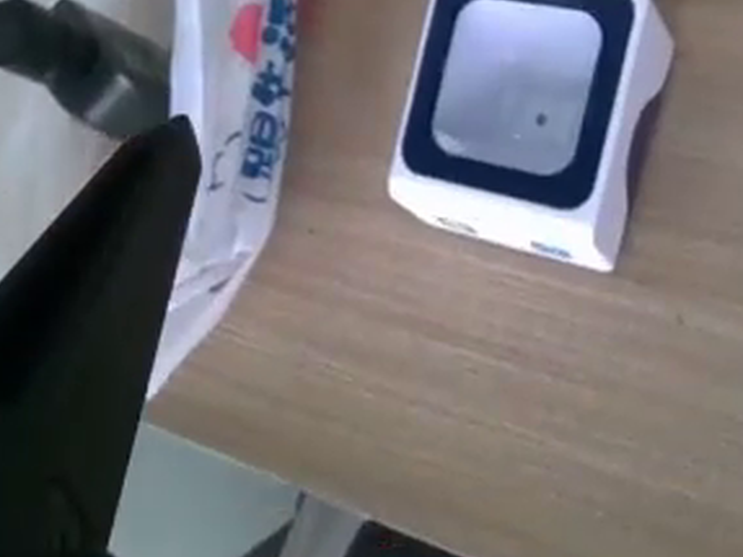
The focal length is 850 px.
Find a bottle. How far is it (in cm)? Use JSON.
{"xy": [58, 45], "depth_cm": 36.8}
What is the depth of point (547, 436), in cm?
37.2
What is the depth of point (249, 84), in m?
0.405
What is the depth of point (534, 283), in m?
0.391
